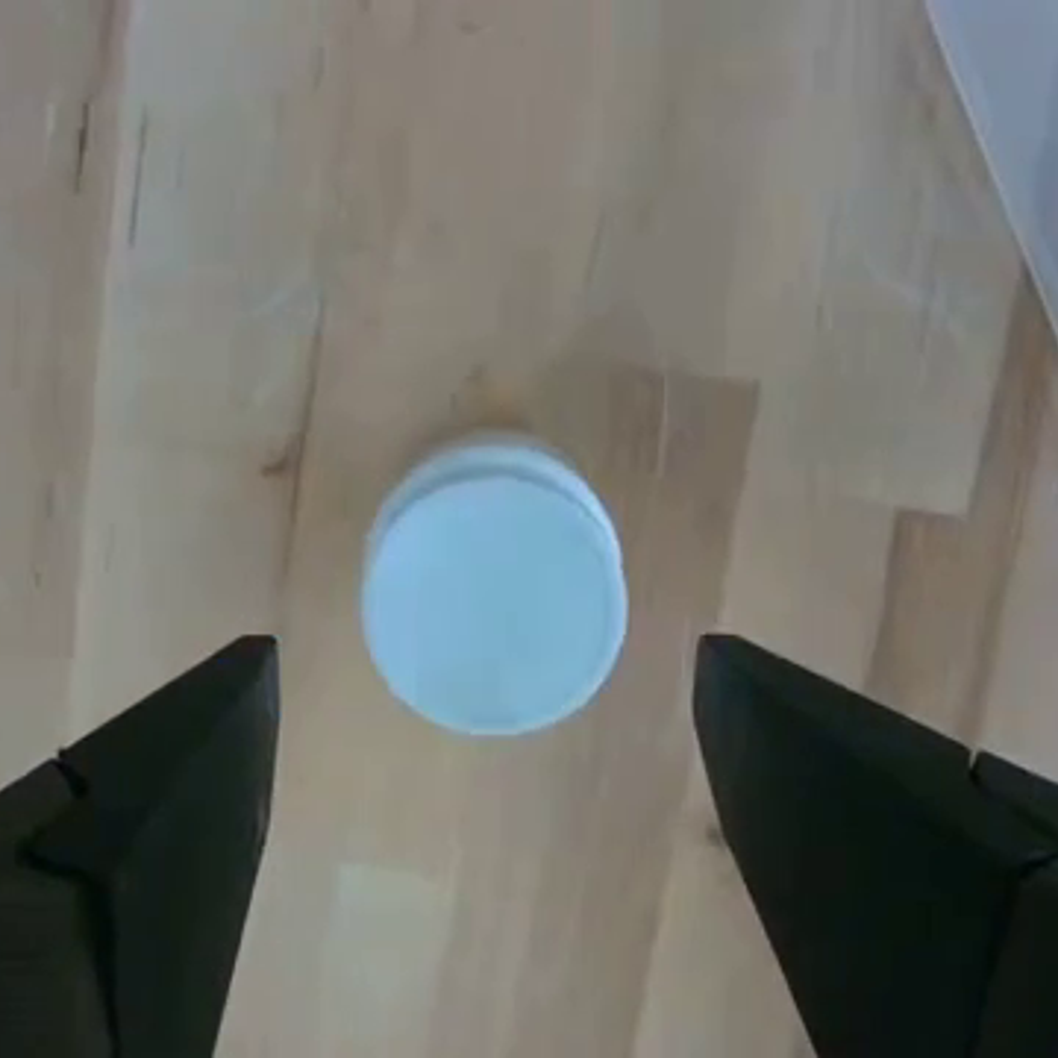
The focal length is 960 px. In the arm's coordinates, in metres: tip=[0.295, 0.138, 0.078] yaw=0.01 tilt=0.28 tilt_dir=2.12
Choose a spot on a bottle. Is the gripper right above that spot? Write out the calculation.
Bottle: pixel (498, 583)
Spot straight below the gripper: (519, 646)
Gap right in the image ≈ -0.003 m
Gap up in the image ≈ 0.008 m
Image right, in the arm's axes = (cos(yaw), sin(yaw)) = (cos(0.01), sin(0.01)) = (1.000, 0.010)
Image up, in the arm's axes = (-sin(yaw), cos(yaw)) = (-0.010, 1.000)
Move = gap right * image right + gap up * image up = -0.003 * (1.000, 0.010) + 0.008 * (-0.010, 1.000) = (-0.003, 0.008) m
New position = tip + move = (0.295, 0.138) + (-0.003, 0.008) = (0.292, 0.146) m
Length of the move = sqrt((-0.003)^2 + 0.008^2) = 0.009 m
Lined up (within 0.02 m)? 0.009 < 0.02, so yes
